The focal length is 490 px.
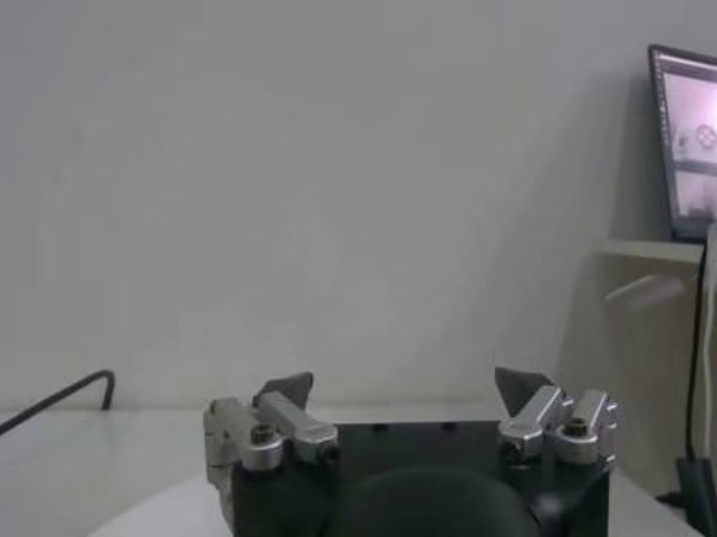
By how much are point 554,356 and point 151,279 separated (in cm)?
50.9

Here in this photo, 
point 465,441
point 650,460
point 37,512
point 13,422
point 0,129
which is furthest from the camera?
point 650,460

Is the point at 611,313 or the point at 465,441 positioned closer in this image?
the point at 465,441

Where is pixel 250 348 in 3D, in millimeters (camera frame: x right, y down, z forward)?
(-120, 90, 554)

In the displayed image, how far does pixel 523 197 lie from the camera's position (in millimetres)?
609

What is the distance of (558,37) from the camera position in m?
0.601

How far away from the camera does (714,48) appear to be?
661 mm

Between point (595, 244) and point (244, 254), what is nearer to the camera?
point (244, 254)

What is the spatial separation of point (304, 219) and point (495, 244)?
0.796ft

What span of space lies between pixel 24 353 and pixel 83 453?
14.1 cm

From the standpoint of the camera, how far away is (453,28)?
1.865 ft

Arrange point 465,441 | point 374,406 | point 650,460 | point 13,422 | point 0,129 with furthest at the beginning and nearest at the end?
1. point 650,460
2. point 374,406
3. point 0,129
4. point 13,422
5. point 465,441

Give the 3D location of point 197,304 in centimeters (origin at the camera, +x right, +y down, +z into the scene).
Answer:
(-17.3, 3.9, 53.8)

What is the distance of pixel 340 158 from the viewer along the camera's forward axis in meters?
0.554

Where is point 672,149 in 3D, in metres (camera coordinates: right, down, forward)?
(0.403, -0.153, 0.590)

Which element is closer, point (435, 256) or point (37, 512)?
point (37, 512)

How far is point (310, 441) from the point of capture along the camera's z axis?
14.8 centimetres

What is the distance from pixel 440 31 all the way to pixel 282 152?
23.6 cm

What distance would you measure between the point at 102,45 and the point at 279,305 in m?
0.312

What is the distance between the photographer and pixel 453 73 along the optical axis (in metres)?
0.574

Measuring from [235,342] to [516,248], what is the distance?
362 millimetres

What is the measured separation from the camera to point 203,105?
518 mm

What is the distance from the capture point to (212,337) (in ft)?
1.784
